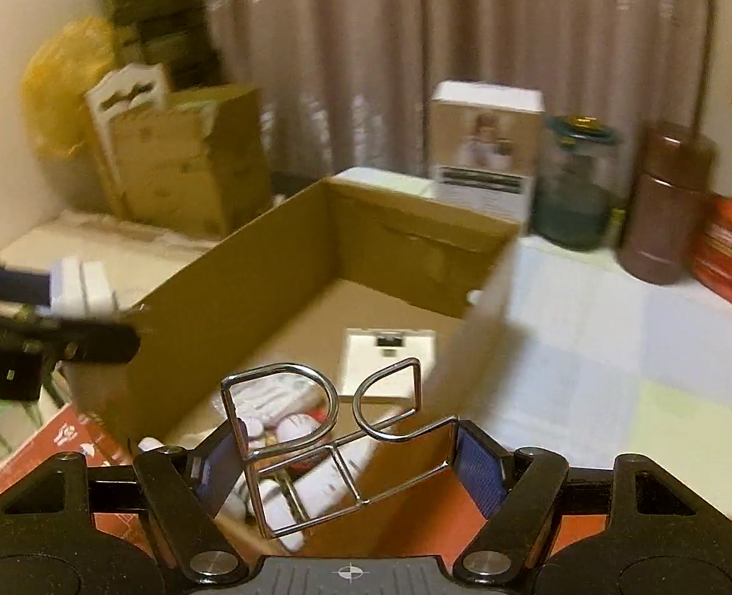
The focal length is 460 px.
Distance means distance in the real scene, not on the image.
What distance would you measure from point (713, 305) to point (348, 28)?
1.431m

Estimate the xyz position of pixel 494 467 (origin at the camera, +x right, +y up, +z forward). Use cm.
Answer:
(3.0, -3.8, 9.9)

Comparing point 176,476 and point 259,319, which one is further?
point 259,319

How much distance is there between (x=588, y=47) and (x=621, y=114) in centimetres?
22.5

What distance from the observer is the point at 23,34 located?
1053 mm

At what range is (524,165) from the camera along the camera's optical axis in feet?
1.807

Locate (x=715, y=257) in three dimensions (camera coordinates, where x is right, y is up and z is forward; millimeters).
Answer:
(469, 60, 495)

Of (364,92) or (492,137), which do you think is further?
(364,92)

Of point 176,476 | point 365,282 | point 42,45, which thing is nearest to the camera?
point 176,476

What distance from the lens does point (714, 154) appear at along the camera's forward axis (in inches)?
16.57

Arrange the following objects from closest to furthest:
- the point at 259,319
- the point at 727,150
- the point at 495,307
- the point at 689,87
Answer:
the point at 495,307 < the point at 259,319 < the point at 727,150 < the point at 689,87

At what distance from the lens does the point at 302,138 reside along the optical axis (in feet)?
5.915

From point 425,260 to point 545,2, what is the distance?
1.180 meters

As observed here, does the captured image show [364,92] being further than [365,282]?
Yes

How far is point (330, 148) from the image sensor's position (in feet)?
5.892

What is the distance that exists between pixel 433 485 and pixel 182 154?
1.091 meters

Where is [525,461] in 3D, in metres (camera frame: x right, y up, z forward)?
(0.035, -0.036, 0.094)

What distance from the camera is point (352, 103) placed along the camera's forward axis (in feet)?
5.328

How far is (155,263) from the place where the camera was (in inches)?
43.68

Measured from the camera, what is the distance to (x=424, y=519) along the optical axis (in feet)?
1.023

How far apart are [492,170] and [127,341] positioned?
0.508 metres

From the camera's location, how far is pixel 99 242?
4.039 feet

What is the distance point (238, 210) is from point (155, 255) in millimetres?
268
